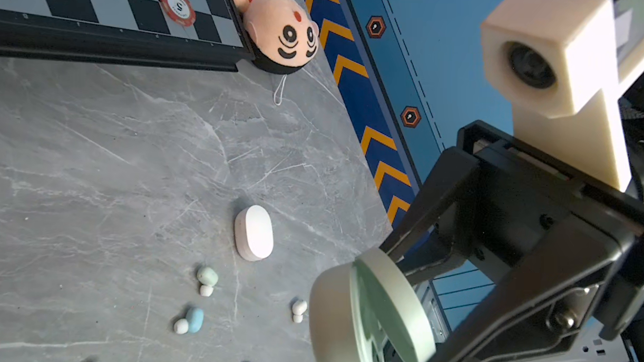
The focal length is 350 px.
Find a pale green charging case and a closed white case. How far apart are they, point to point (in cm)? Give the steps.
Pale green charging case: pixel (354, 333), depth ≈ 11.4 cm
Closed white case: pixel (254, 232), depth ≈ 40.7 cm
Gap across the image ≈ 12.0 cm
Depth gap = 40.7 − 11.4 = 29.3 cm
Total distance = √(gap across the image² + depth gap²) = √(12.0² + 29.3²) = 31.7 cm
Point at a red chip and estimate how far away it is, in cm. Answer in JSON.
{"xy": [177, 6], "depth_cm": 39.2}
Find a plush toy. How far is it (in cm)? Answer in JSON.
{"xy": [273, 11], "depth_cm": 49.1}
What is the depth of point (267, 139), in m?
0.512
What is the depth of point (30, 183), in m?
0.268
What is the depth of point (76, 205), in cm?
28.9
